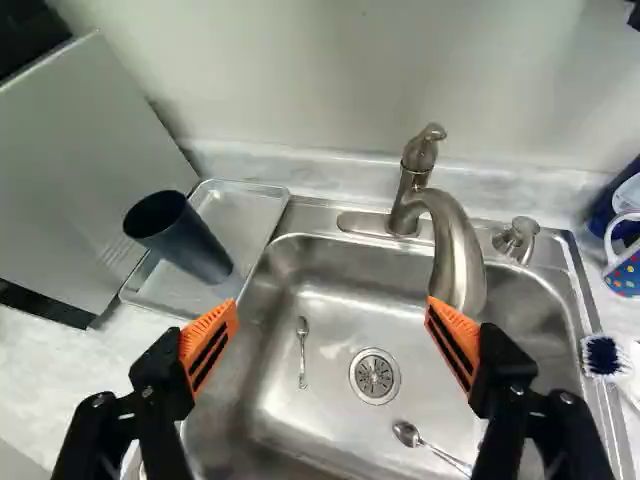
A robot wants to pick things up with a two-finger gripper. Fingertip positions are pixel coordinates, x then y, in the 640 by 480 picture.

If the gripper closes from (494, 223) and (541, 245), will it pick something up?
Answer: Yes

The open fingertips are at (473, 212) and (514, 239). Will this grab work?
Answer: No

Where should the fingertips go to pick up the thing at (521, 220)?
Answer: [[492, 225], [538, 250]]

